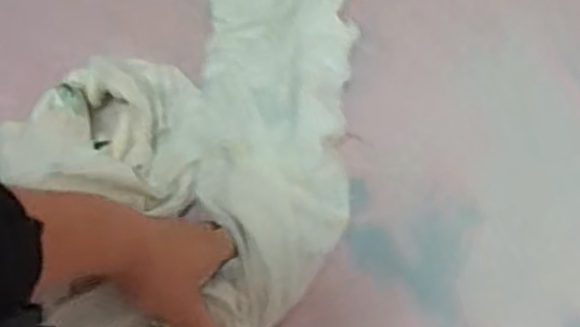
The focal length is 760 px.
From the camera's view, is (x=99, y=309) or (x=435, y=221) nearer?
(x=99, y=309)

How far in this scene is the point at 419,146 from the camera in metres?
0.65

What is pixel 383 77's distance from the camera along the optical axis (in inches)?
26.84

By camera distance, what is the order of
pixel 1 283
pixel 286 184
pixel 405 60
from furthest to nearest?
pixel 405 60 > pixel 286 184 > pixel 1 283

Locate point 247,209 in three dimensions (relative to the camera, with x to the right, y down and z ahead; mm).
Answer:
(-31, 35, 595)

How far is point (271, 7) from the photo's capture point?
0.69 metres

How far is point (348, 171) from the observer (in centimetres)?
64.6

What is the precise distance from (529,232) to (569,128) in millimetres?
103

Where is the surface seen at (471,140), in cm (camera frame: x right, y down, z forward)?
(15.6, -1.9, 63.9)

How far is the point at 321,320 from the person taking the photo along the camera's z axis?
1.927ft

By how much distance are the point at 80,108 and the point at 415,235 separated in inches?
11.05

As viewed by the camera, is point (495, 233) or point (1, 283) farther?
point (495, 233)

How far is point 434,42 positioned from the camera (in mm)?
687

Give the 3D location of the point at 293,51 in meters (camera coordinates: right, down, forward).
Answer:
(0.004, -0.098, 0.663)

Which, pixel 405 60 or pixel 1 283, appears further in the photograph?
pixel 405 60

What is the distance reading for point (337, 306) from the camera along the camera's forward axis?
0.59 meters

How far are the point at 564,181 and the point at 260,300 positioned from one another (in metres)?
0.27

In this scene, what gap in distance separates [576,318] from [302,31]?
0.33m

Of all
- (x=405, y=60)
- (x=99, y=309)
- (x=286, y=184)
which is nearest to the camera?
(x=99, y=309)

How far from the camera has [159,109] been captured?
0.65 meters

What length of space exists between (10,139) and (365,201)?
268 millimetres

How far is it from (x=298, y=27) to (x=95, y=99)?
18.3 cm

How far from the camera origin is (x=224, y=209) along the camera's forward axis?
1.966 feet
